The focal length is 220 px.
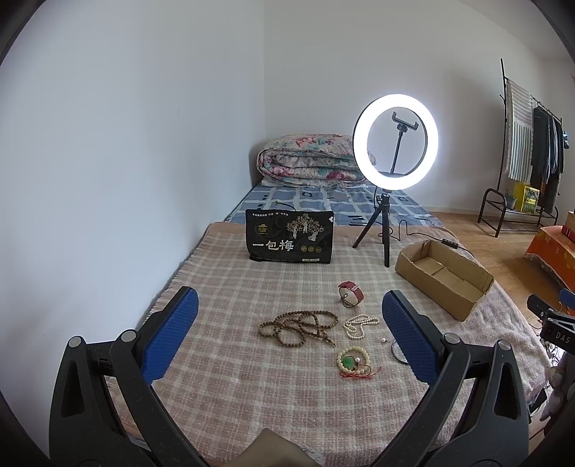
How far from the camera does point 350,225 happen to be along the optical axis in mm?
875

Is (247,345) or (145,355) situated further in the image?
(247,345)

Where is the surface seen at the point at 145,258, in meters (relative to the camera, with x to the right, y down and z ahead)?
(-0.335, 0.075, 0.439)

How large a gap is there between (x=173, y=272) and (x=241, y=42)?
118.8cm

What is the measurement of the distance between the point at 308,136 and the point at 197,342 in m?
1.312

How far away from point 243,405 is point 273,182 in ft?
4.168

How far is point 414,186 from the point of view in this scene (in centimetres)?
181.8

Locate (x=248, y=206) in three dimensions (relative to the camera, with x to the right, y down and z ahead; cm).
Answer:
(-20.3, -10.1, 111.1)

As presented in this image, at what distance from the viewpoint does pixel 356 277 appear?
1.809 feet

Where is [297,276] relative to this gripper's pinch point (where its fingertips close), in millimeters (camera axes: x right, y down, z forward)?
(24, 95, 430)

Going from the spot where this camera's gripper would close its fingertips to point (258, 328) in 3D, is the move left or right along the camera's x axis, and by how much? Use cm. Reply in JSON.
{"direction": "left", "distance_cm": 5.9}

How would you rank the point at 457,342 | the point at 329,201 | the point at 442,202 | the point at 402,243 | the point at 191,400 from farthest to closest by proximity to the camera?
the point at 442,202, the point at 329,201, the point at 402,243, the point at 191,400, the point at 457,342

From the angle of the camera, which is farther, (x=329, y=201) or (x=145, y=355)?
(x=329, y=201)

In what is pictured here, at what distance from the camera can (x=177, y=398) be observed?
24.8 cm

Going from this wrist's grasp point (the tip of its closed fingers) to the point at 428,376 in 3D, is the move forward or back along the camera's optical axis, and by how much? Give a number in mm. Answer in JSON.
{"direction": "back", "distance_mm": 74}

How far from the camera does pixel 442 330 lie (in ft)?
1.156

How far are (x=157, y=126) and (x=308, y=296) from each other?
555mm

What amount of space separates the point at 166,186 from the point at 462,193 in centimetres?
247.3

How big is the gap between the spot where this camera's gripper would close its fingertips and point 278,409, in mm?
275

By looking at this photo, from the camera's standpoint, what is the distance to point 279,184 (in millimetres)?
1401

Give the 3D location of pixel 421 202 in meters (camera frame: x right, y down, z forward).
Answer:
(1.297, -0.232, 1.868)

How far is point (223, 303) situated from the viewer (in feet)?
1.530

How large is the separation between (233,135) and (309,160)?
0.524 meters

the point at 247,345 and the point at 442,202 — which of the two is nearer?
the point at 247,345

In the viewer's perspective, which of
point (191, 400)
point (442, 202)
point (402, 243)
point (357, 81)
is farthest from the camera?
point (442, 202)

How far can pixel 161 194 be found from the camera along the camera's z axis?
0.500 meters

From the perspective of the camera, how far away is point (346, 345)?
36.3cm
